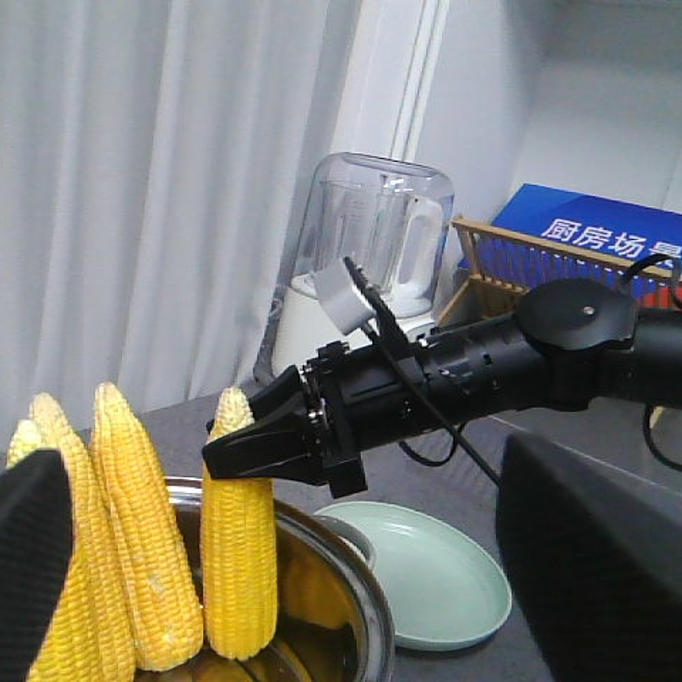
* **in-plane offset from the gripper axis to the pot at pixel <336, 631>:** Right: 4 cm; down: 27 cm.
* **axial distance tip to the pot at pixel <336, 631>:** 23 cm.
